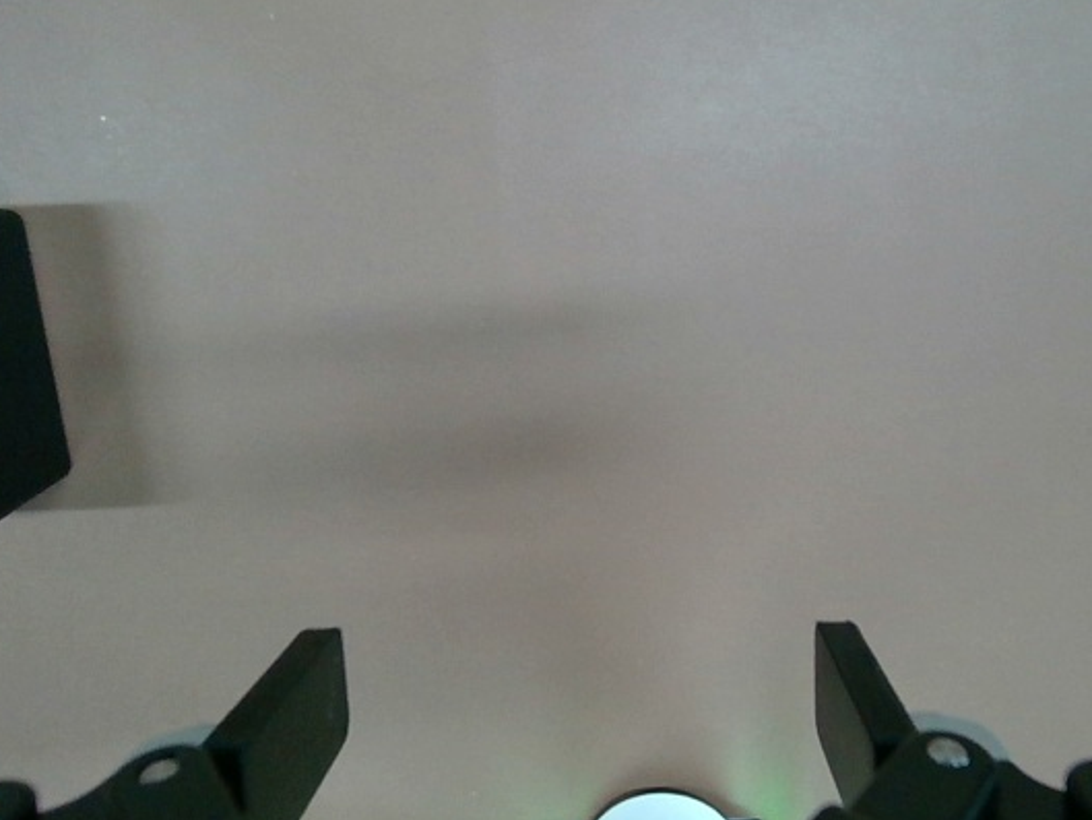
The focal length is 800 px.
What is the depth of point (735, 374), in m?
0.649
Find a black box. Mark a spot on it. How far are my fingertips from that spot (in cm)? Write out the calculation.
Where the fingertips would meet: at (582, 639), depth: about 16.4 cm
Black box: at (17, 432), depth: about 59.5 cm
Forward = object depth - fingertip depth = 59.5 - 16.4 = 43.1 cm
Right of the fingertips: about -45.4 cm
Down from the fingertips: about 0.4 cm
Total distance = sqrt(forward^2 + right^2 + down^2) = sqrt(43.1^2 + (-45.4)^2 + 0.4^2) = 62.6 cm
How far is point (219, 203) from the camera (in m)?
0.626
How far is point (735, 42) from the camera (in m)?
0.595
